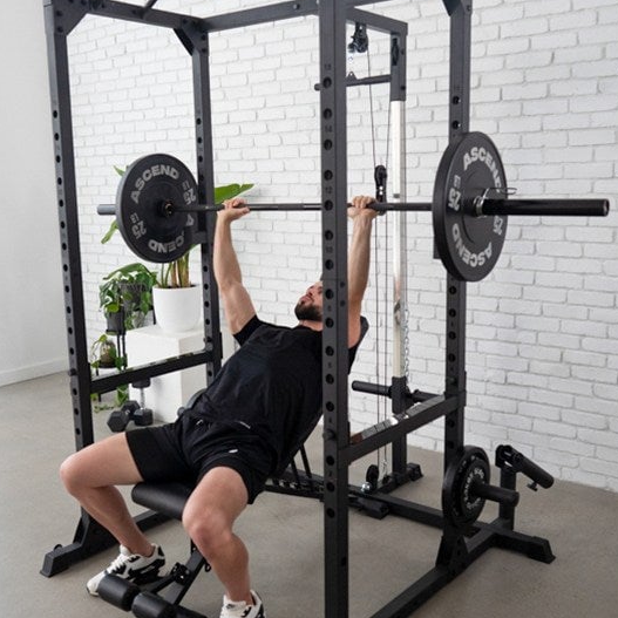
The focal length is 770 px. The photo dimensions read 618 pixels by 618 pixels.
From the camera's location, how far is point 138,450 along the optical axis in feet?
7.71

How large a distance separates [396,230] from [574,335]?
873 millimetres

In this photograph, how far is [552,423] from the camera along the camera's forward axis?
10.9ft

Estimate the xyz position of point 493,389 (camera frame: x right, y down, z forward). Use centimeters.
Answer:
(83, 36, 348)

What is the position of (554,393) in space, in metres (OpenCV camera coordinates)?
(1.04, 0.36, 3.31)

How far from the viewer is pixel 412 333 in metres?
3.71

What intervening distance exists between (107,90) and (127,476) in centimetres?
337

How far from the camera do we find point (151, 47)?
4.66 meters

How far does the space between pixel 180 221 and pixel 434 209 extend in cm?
133

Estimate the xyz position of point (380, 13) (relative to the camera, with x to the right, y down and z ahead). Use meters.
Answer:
(0.34, -1.39, 3.55)

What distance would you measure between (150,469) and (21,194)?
3392 mm

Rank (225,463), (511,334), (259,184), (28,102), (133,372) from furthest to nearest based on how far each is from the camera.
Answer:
(28,102), (259,184), (511,334), (133,372), (225,463)

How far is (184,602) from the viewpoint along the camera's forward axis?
247 cm

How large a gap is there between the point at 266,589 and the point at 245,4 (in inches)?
118

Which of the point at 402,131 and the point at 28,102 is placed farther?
the point at 28,102

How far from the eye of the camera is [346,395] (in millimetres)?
2021

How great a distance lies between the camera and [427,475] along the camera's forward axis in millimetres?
3456

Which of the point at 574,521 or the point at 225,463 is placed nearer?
the point at 225,463

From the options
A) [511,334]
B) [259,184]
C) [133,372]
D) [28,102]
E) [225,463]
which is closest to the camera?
[225,463]

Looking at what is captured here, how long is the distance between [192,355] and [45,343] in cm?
262

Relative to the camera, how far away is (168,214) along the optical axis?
294 cm

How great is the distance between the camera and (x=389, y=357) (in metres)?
3.88
